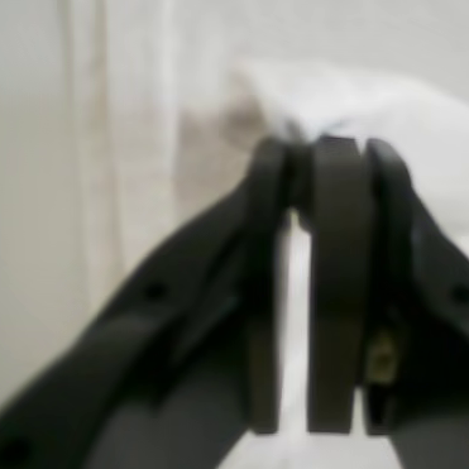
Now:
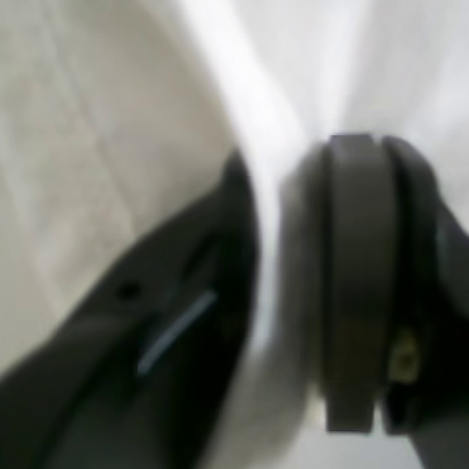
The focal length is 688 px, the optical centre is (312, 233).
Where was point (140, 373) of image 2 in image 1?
on the gripper
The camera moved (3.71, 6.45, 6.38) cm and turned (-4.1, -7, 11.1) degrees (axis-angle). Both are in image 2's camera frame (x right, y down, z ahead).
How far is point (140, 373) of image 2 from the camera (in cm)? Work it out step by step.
Match in image 1: it moves with the camera, so can't triangulate
Estimated depth: about 7.6 cm
